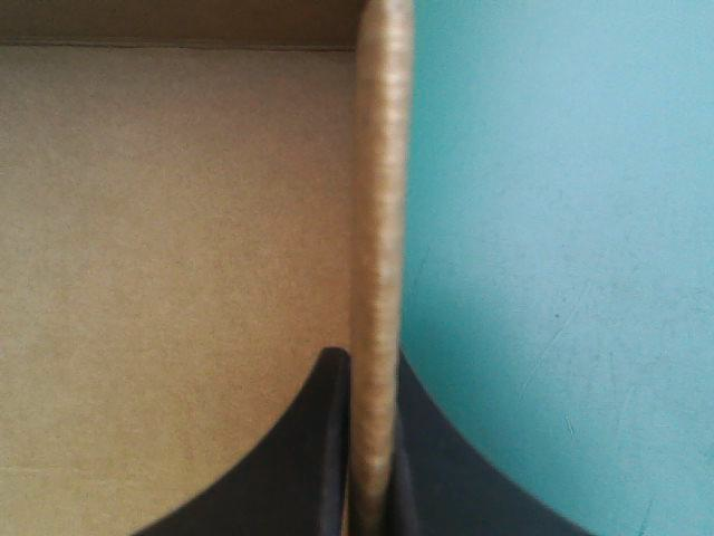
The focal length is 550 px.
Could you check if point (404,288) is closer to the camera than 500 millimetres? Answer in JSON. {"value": true}
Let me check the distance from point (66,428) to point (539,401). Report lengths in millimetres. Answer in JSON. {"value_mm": 215}
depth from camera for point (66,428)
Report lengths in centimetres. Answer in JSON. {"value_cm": 18}
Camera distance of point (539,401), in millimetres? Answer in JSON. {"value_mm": 284}
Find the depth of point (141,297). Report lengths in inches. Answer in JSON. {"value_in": 7}
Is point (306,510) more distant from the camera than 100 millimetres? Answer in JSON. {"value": false}
